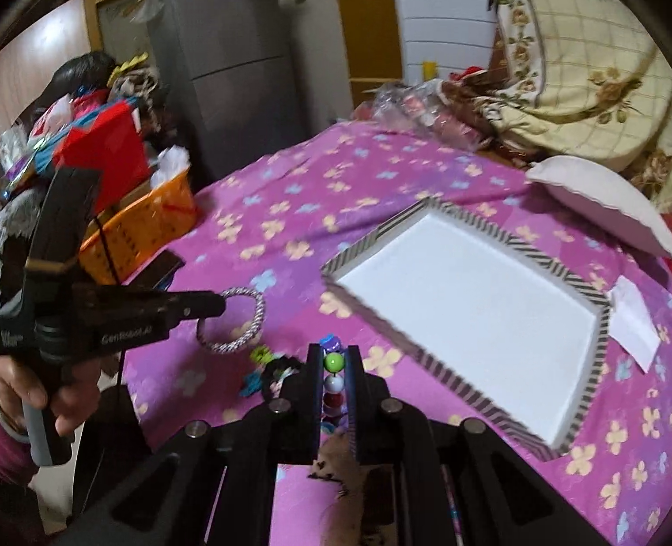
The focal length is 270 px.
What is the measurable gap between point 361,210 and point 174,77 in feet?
3.999

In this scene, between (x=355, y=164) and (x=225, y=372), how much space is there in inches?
20.33

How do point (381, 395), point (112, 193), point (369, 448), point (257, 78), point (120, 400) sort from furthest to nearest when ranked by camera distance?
point (257, 78), point (112, 193), point (120, 400), point (381, 395), point (369, 448)

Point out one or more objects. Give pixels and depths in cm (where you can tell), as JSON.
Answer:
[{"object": "bracelet", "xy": [242, 341]}, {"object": "white paper slip", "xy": [635, 321]}, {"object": "orange basket", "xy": [152, 228], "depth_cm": 42.6}, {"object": "white pillow", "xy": [606, 202]}]

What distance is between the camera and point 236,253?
1.330 ft

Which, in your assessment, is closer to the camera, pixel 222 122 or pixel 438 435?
pixel 438 435

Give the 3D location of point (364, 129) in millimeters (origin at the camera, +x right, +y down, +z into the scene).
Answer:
(90, -450, 758)

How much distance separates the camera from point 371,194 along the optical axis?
1.619 ft

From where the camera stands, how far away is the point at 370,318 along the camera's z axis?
280mm

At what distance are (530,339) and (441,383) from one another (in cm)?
12.5

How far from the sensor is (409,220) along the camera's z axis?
39.7cm

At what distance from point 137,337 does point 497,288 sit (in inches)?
14.36

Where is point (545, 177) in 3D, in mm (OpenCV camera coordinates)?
(366, -170, 344)

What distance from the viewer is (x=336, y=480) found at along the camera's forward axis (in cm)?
17.6

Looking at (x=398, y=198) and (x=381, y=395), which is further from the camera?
(x=398, y=198)

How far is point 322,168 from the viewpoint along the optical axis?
60.3 centimetres

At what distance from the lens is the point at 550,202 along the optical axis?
1.387ft

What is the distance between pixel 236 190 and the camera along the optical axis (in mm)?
587
